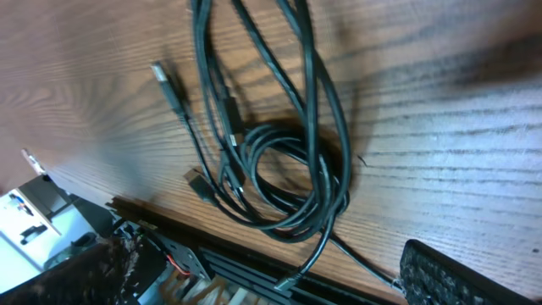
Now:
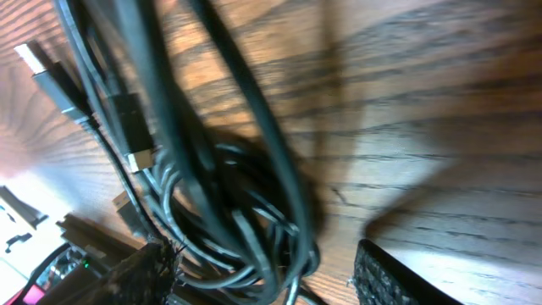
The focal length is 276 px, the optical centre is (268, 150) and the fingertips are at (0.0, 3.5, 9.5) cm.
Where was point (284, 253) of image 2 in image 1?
[336, 190]
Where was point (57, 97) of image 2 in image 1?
[171, 98]
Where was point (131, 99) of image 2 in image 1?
[233, 101]
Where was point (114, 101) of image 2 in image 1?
[224, 102]
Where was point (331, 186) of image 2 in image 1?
[357, 155]
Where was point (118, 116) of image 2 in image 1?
[226, 111]
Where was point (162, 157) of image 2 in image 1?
[251, 135]
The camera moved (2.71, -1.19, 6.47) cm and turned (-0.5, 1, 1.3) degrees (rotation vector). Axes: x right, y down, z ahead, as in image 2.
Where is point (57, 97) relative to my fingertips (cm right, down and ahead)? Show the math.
Same point in image 1: (171, 98)
Lens distortion: small
Corrected for the turn = (171, 98) rotated by (0.5, -1, -1.3) degrees = (164, 97)
Disparity in x = 164 - 57 = 107 px
Pixels from centre = 164 - 268 = -104 px
Depth = (focal length · move right - pixels from centre · move ahead) / disparity = (276 · 2.71 - (-104) · 6.47) / 107 = (747.96 - (-672.88)) / 107 = 1420.84 / 107 = 13.3 cm
Right of the camera = (x - centre x) · depth / focal length = (57 - 268) · 13.3 / 276 = -10.2 cm
Down from the camera = (y - centre y) · depth / focal length = (97 - 150) · 13.3 / 276 = -2.6 cm
Offset = (right, down, depth) - fingertips = (-10.2, -2.6, 13.3) - (0.0, 3.5, 9.5) = (-10.2, -6.1, 3.8) cm
Would the fingertips close on that exact spot? no
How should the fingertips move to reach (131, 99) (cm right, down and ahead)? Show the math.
Same point in image 1: (233, 101)
Lens distortion: small
Corrected for the turn = (233, 101) rotated by (0.5, -1, -1.3) degrees = (227, 99)
Disparity in x = 227 - 131 = 96 px
Pixels from centre = 227 - 268 = -41 px
Depth = (focal length · move right - pixels from centre · move ahead) / disparity = (276 · 2.71 - (-41) · 6.47) / 96 = (747.96 - (-265.27)) / 96 = 1013.23 / 96 = 10.6 cm
Right of the camera = (x - centre x) · depth / focal length = (131 - 268) · 10.6 / 276 = -5.3 cm
Down from the camera = (y - centre y) · depth / focal length = (99 - 150) · 10.6 / 276 = -2.0 cm
Offset = (right, down, depth) - fingertips = (-5.3, -2.0, 10.6) - (0.0, 3.5, 9.5) = (-5.3, -5.5, 1.1) cm
Would the fingertips close on that exact spot? no
